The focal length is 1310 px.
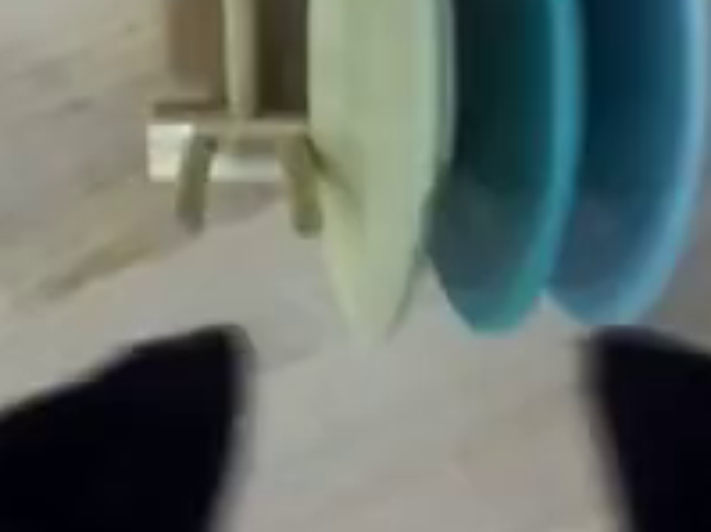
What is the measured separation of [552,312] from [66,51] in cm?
15.3

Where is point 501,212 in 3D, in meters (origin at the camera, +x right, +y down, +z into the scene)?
(0.030, -0.011, 0.263)

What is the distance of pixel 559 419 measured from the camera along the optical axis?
1.285ft

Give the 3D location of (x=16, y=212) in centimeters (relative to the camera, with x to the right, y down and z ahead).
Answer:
(-9.2, -1.5, 35.9)

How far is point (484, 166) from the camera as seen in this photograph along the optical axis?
27.2 cm

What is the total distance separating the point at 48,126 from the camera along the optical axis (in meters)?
0.350

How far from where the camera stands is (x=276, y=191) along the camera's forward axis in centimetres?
36.0

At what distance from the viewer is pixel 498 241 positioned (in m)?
0.266

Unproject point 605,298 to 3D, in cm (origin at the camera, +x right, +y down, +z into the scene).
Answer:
(5.2, 0.7, 26.9)

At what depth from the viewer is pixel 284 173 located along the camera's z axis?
342 mm

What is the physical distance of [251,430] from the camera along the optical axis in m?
0.388

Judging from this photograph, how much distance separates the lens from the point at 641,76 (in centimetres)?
25.0

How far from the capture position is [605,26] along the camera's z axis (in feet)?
0.868

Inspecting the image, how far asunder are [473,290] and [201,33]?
111 mm
